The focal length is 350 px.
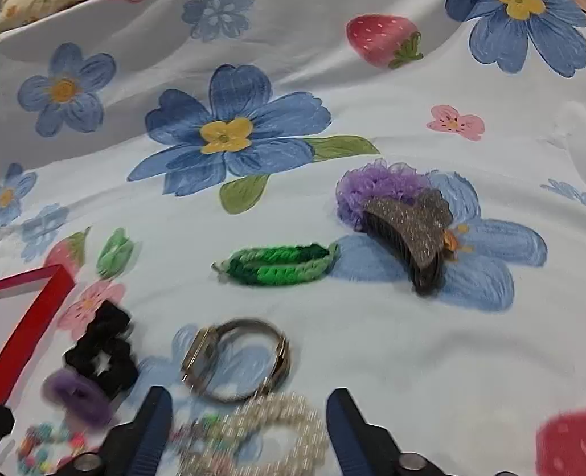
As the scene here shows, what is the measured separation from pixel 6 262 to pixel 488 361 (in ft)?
2.036

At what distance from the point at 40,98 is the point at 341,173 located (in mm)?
501

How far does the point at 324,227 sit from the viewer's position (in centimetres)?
30.1

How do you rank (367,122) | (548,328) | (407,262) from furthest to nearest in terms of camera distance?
(367,122), (407,262), (548,328)

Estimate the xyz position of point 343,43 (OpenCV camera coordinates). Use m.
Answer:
(0.084, -0.301, 0.477)

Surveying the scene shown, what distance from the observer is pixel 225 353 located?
212mm

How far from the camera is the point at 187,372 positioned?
0.196 meters

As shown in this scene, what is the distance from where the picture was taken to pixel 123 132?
0.500m

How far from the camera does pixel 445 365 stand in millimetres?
173

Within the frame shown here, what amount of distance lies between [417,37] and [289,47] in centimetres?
19.6

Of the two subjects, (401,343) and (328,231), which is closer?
(401,343)

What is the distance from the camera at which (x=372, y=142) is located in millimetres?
402

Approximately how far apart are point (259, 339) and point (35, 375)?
0.684ft

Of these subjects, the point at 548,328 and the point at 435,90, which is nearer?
the point at 548,328

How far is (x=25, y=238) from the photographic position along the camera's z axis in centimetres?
44.4

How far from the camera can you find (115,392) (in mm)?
193

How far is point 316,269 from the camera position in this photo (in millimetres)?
244

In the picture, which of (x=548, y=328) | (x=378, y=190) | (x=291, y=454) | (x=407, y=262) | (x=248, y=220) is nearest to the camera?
(x=291, y=454)

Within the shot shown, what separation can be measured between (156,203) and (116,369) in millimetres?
228

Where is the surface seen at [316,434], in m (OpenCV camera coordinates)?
(0.014, 0.097, 0.157)

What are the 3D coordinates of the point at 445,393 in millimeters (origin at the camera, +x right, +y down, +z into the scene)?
(84, 78, 161)

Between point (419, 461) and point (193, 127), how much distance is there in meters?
0.510

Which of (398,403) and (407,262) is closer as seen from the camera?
(398,403)
